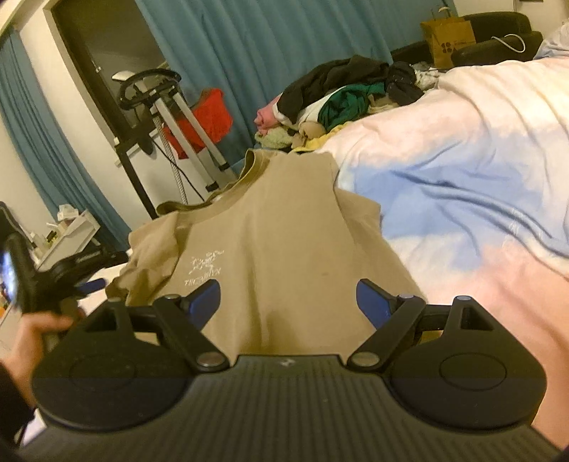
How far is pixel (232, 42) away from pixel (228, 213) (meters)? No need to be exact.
about 1.15 metres
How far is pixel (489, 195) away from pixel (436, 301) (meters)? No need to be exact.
about 0.12 metres
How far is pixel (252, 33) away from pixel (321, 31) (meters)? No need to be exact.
about 0.36 metres
